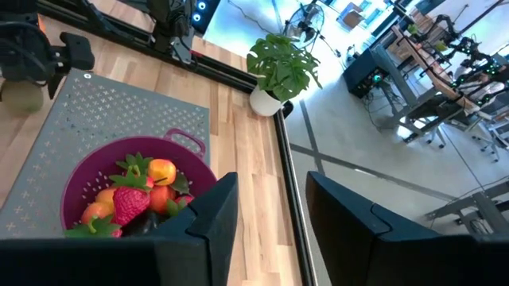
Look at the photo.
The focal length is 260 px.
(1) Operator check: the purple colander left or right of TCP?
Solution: left
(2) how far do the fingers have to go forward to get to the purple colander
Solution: roughly 12.2 centimeters
